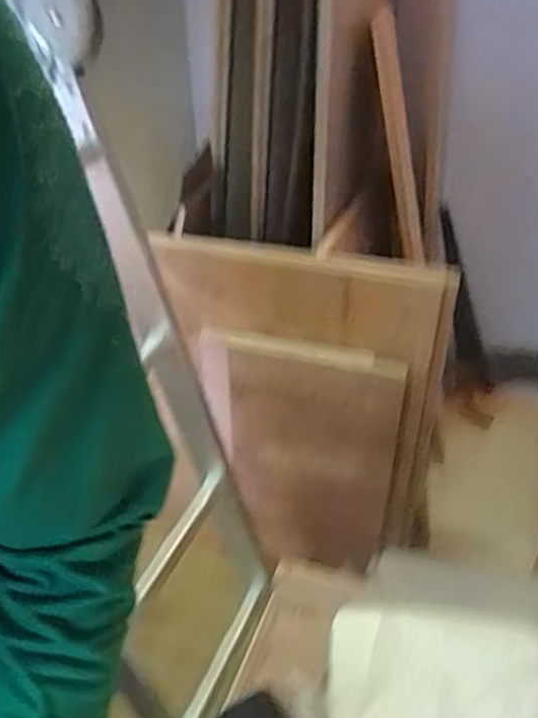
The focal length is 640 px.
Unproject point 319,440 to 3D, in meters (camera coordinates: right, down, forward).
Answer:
(0.089, 0.145, 1.114)

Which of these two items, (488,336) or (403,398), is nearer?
(403,398)

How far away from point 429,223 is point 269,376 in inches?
25.35

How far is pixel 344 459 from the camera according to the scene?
109.7 centimetres

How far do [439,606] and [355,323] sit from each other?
476 mm

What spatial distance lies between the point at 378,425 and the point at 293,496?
0.229m

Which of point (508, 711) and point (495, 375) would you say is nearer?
point (508, 711)

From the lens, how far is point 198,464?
1008 mm

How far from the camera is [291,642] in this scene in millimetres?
727

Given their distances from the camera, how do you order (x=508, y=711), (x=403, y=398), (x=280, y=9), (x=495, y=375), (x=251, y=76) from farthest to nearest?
(x=495, y=375) > (x=251, y=76) > (x=280, y=9) > (x=403, y=398) > (x=508, y=711)

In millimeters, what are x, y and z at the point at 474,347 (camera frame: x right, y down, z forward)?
(534, -26, 1662)

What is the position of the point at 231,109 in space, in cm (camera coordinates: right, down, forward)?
(-7.2, -48.2, 129.1)

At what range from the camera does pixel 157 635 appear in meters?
1.320

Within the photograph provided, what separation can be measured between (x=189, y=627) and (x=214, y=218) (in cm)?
87.5

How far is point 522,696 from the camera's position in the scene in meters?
0.549

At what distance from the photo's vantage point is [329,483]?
1.123m

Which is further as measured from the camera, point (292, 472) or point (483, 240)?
point (483, 240)

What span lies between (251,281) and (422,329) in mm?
281

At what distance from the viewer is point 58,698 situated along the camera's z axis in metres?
0.318

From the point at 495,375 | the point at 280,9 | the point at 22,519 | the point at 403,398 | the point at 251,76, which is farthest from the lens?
the point at 495,375

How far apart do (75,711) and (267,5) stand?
44.66 inches

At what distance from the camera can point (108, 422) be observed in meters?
0.298

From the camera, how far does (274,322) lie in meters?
1.071
